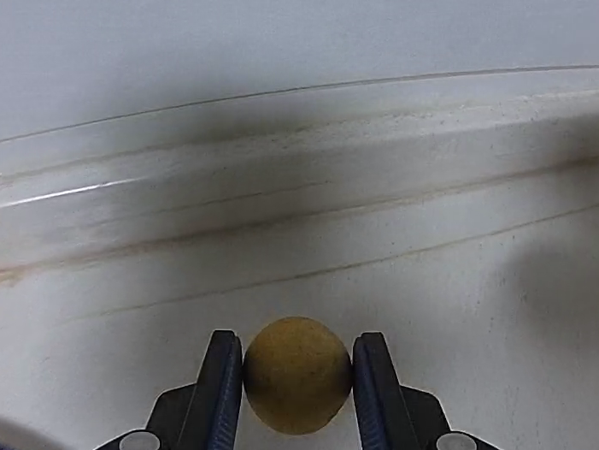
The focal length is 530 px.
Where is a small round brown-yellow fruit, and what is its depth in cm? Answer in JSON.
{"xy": [296, 374], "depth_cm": 11.5}
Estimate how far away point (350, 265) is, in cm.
22.4
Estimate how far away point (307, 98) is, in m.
0.197
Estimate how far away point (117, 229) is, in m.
0.206
